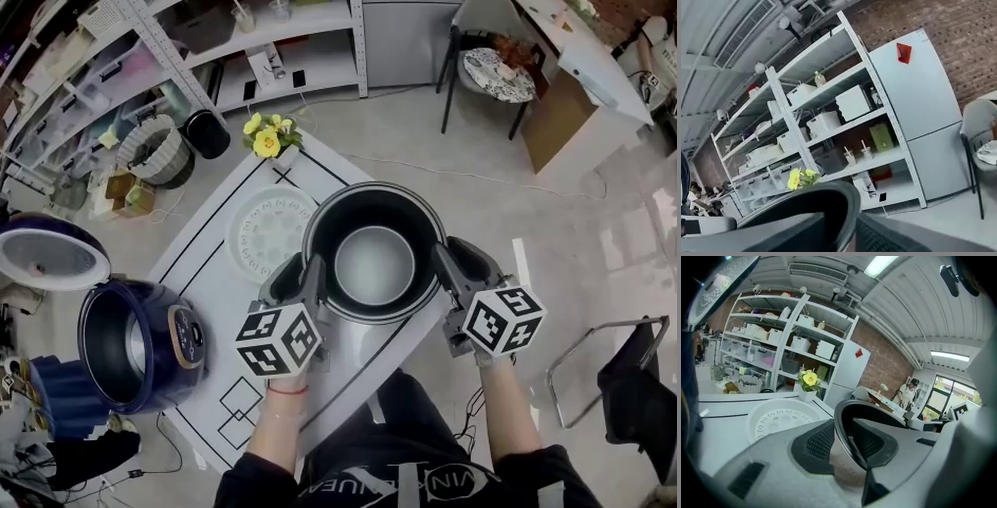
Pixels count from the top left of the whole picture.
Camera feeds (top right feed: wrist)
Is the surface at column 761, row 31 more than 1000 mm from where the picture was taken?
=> yes
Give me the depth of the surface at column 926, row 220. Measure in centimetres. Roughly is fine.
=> 100 cm
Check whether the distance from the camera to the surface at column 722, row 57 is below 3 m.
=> yes
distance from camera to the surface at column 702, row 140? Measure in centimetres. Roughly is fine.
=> 369 cm
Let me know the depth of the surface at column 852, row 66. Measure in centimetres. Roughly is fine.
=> 188 cm
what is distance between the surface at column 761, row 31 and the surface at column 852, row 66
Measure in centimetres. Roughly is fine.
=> 126 cm
